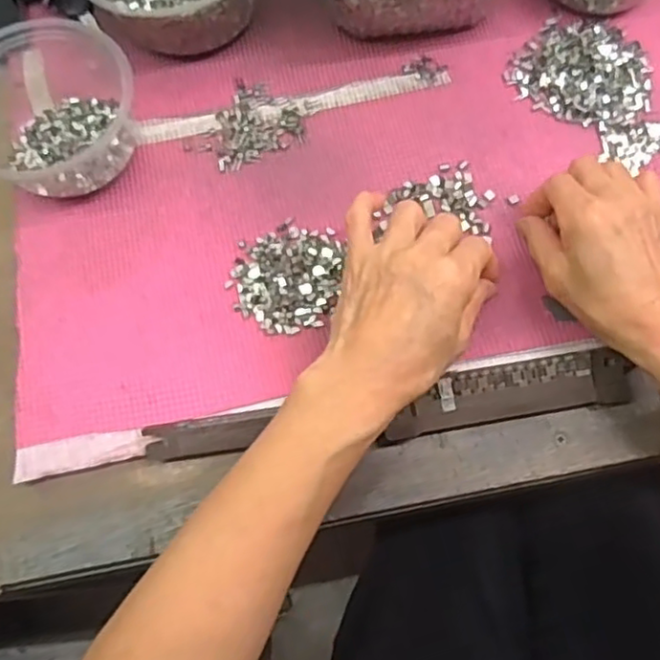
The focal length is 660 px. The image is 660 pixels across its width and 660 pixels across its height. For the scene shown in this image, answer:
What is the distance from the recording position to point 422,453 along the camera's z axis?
402 mm

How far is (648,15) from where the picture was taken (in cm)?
46.7

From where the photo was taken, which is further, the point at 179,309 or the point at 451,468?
the point at 179,309

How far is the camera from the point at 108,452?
1.353 feet

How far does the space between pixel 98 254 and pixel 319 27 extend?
23.6cm

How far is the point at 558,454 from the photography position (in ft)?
1.294

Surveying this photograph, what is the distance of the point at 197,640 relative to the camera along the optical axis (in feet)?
0.985

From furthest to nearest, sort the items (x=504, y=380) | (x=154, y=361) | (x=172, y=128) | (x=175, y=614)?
1. (x=172, y=128)
2. (x=154, y=361)
3. (x=504, y=380)
4. (x=175, y=614)

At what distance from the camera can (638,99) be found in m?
0.449

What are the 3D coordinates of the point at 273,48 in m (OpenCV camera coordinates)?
(-0.041, -0.212, 0.499)

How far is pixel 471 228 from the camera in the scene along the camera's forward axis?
431 mm

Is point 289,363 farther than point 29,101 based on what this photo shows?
No

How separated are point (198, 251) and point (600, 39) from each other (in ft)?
1.057

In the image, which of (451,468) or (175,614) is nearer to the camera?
(175,614)

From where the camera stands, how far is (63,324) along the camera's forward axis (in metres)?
0.443

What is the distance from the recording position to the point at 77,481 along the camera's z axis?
0.418 metres

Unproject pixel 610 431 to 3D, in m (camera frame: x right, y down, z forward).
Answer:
(0.176, 0.064, 0.395)

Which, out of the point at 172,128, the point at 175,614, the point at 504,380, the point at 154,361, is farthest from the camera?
the point at 172,128

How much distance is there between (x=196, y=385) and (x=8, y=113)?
25.4 centimetres

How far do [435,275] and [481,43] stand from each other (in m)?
0.239

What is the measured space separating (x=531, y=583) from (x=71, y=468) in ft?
1.175

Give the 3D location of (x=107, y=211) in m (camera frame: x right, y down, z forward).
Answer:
(-0.149, -0.080, 0.463)

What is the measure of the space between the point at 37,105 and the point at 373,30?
9.76 inches
